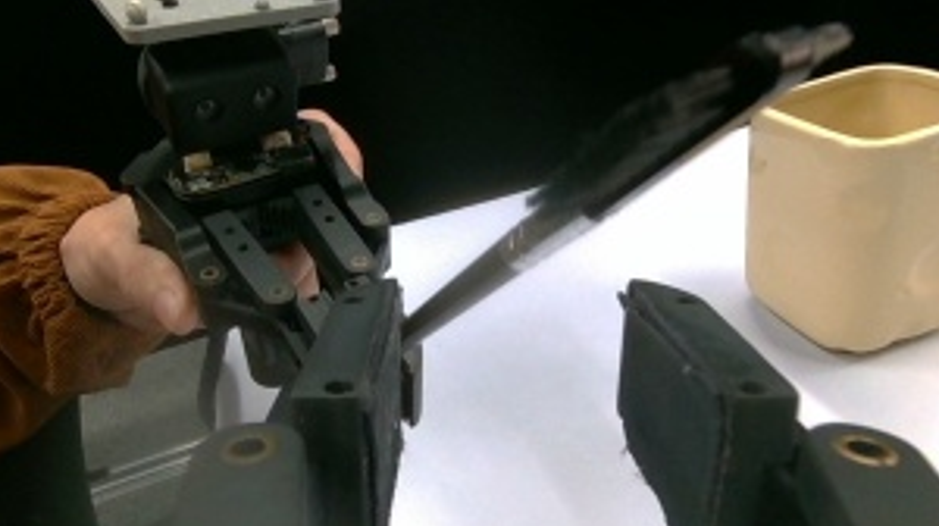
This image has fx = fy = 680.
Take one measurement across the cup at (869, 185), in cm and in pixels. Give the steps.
True size ~ 13.7 cm
Edge pixels: (828, 345), (900, 66)
Apparent size = sqrt((900 - 828)**2 + (345 - 66)**2) = 288 px
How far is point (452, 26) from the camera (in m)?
0.88
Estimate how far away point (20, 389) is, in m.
0.31
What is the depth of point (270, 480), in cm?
6.1
